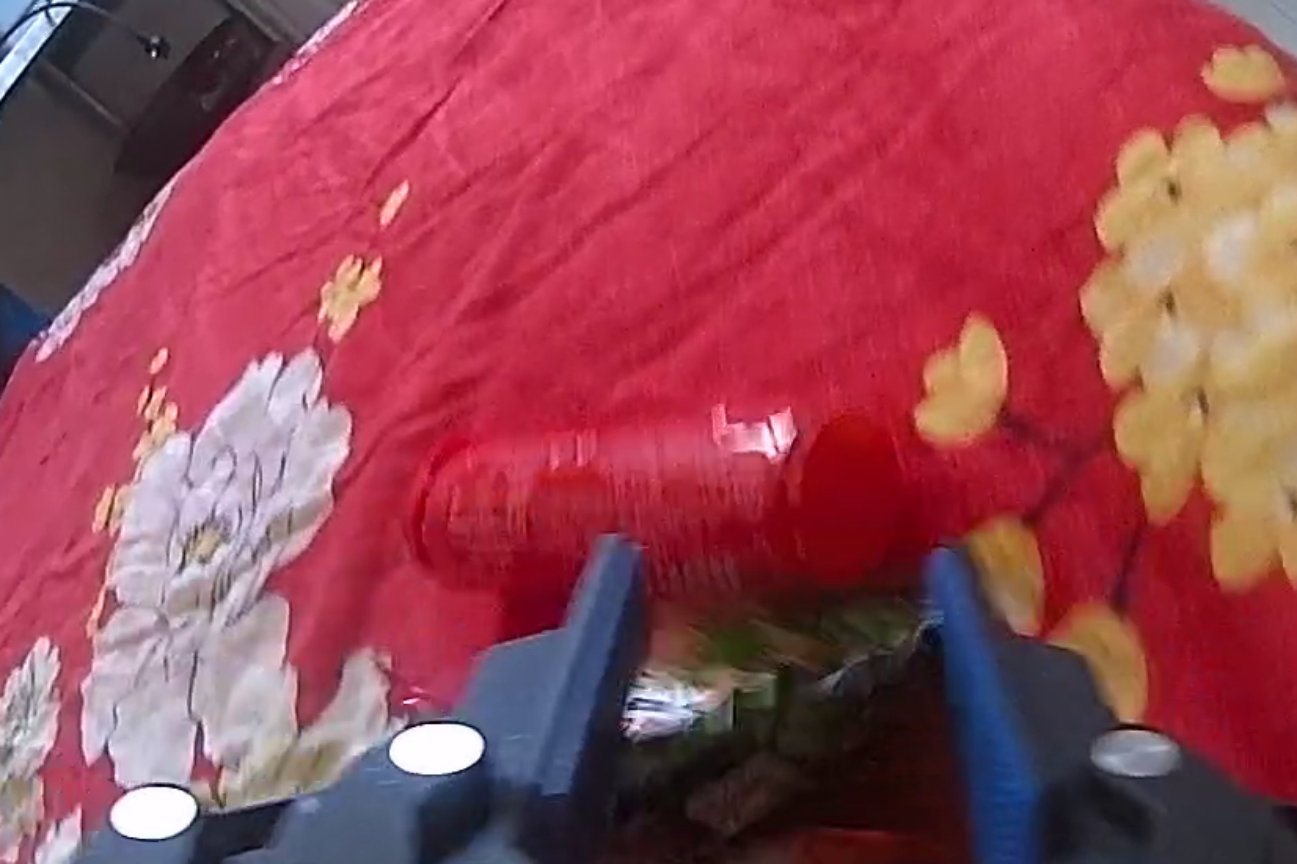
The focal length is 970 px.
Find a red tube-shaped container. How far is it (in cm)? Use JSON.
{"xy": [727, 506], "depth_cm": 13.4}
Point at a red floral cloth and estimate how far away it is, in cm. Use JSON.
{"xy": [796, 88], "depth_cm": 21.9}
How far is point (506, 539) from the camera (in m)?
0.16
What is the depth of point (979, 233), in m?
0.16
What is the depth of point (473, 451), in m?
0.17
